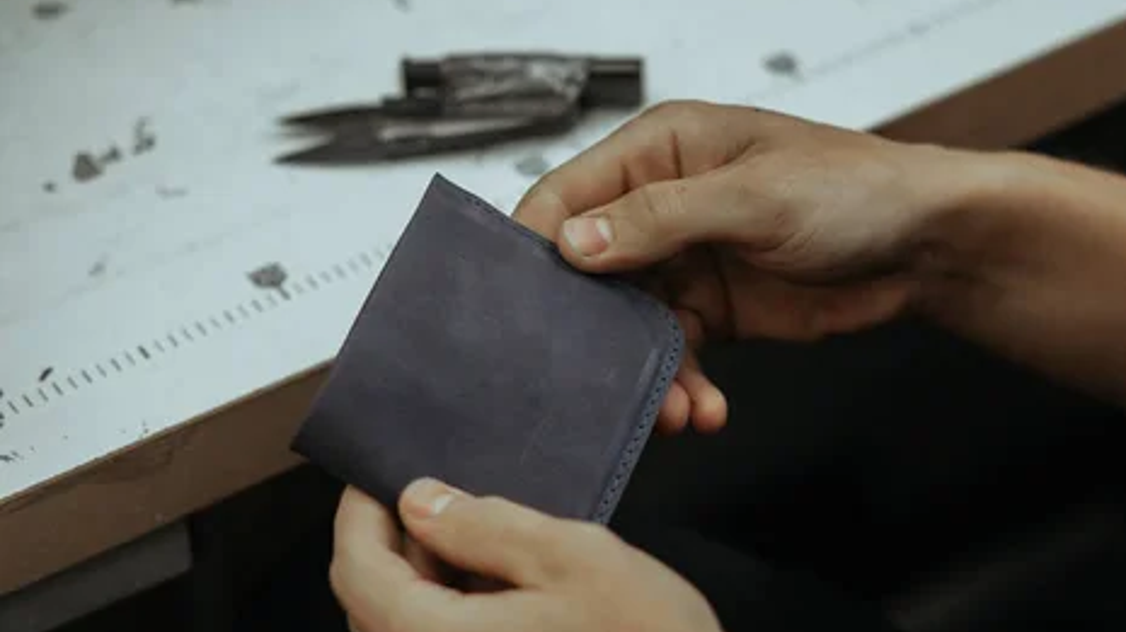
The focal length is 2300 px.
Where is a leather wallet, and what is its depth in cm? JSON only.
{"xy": [492, 371], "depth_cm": 70.7}
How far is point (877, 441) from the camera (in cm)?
98.2
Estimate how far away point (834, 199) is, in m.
0.78
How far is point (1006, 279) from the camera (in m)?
0.84
